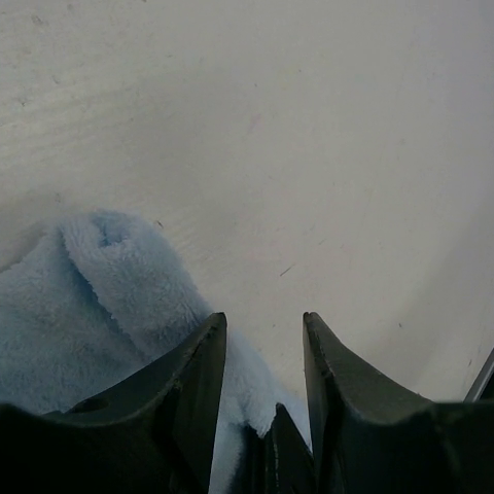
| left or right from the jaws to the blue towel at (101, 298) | Left |
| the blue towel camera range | 0.139 meters |
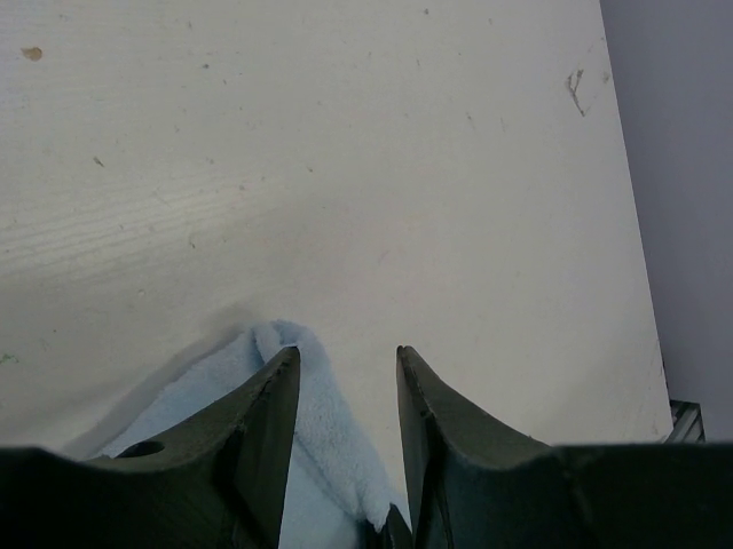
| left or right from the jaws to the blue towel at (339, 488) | Left |
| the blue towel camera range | 0.248 meters |
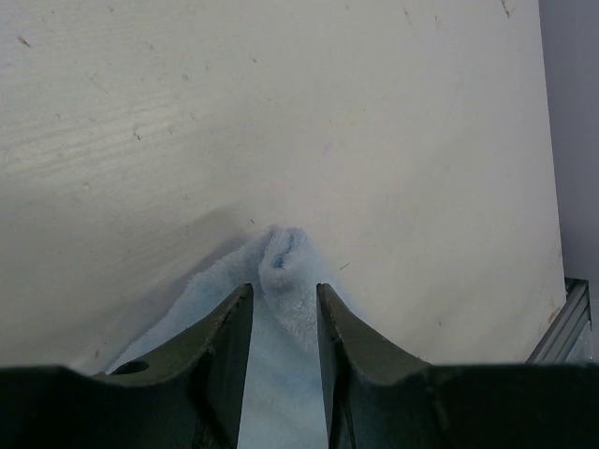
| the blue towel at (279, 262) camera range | 0.207 meters |
